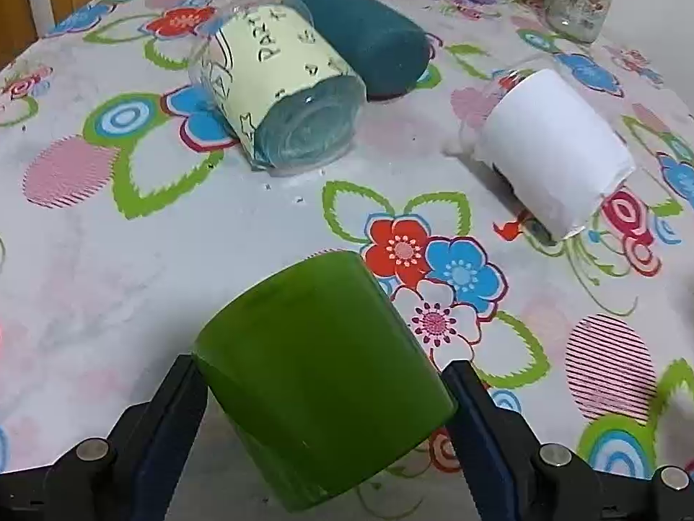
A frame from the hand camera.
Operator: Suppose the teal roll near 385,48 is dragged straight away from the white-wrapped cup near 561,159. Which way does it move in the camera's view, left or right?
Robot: Left.
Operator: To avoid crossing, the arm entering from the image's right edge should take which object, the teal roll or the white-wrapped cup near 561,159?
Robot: The white-wrapped cup.
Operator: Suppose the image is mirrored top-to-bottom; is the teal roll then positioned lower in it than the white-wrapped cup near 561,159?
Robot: Yes.
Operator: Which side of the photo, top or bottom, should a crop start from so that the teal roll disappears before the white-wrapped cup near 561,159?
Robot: Top.
